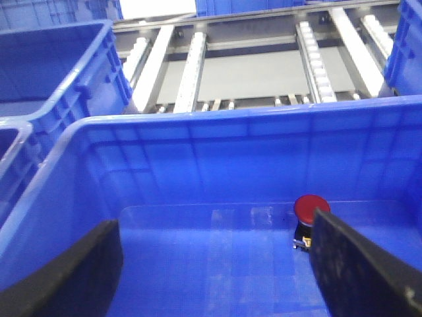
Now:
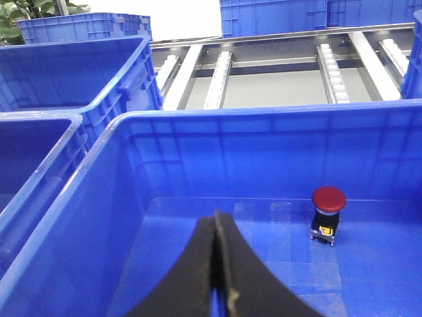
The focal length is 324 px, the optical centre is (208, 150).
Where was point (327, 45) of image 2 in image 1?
[306, 23]
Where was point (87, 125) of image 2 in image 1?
[40, 133]
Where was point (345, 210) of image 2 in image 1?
hidden
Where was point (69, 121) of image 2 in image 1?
[16, 132]
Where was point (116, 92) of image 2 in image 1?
[74, 90]
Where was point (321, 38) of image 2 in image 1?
[300, 16]
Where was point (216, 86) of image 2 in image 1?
[190, 72]
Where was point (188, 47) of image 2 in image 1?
[158, 30]
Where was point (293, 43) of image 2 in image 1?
[270, 22]
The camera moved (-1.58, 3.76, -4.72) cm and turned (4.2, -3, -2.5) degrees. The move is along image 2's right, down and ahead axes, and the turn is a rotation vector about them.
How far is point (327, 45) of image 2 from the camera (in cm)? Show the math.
Same point in image 1: (306, 23)
Lens distortion: small
Without the rotation = (306, 23) rotated by (-4.2, 3, 2.5) degrees = (327, 52)
Disparity in y = 52 - 45 = 7 px, too small to triangulate
Depth ≈ 100.0 cm
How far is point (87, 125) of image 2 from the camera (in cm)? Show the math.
Same point in image 1: (40, 133)
Lens distortion: small
Without the rotation = (40, 133) rotated by (-4.2, 3, 2.5) degrees = (62, 150)
Disparity in x = 62 - 87 = -25 px
Pixels from centre = 62 - 208 = -146 px
Depth = (focal length · move right - pixels from centre · move ahead) / disparity = (324 · (-1.58) - (-146) · (-4.72)) / (-25) = (-511.92 - 689.12) / (-25) = -1201.04 / (-25) = 48.0 cm
